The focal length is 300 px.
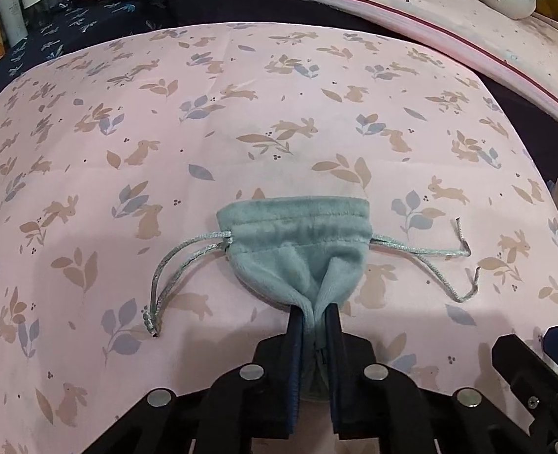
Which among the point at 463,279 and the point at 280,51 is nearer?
the point at 463,279

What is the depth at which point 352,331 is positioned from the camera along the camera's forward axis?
127 millimetres

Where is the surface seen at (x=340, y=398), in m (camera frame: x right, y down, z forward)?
(0.015, 0.044, 0.068)

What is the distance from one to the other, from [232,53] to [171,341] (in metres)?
0.243

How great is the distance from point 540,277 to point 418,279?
0.308ft

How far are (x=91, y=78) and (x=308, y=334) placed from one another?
0.309 m

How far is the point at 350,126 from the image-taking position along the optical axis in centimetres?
19.5

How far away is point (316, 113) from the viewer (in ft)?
0.663

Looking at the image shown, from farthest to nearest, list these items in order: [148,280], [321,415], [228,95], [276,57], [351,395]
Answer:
[276,57] → [228,95] → [148,280] → [321,415] → [351,395]

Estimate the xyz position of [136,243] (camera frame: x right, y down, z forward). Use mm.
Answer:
(-76, 8, 148)

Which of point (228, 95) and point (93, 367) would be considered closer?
point (93, 367)

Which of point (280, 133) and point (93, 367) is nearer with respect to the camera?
point (93, 367)

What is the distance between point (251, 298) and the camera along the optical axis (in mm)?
135

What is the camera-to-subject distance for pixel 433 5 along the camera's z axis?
0.271 m

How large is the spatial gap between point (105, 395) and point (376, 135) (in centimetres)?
22.0

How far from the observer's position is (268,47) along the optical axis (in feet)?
0.827

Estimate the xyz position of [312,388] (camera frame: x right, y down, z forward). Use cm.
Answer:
(1.2, 6.5, 10.9)

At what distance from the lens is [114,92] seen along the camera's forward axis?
0.217m

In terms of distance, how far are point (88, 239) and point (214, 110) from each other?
12.1cm

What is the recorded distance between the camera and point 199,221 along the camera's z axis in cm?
15.5

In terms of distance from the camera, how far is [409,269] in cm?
14.2

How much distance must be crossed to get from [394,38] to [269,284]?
329mm

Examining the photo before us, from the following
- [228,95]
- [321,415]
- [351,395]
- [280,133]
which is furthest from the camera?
[228,95]
